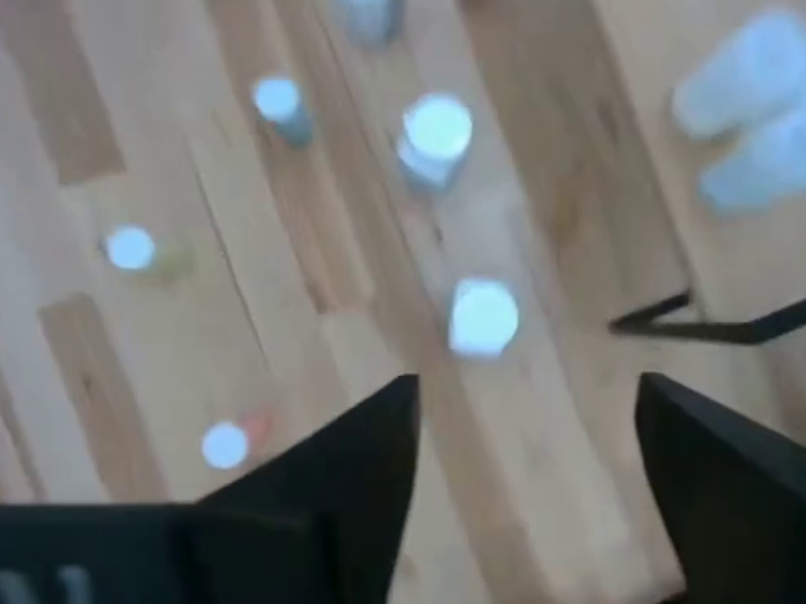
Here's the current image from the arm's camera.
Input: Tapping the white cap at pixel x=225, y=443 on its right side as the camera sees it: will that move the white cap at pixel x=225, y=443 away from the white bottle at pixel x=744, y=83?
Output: Yes.
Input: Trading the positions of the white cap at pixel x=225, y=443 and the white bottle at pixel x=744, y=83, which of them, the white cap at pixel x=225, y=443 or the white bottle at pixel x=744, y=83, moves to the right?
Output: The white cap.
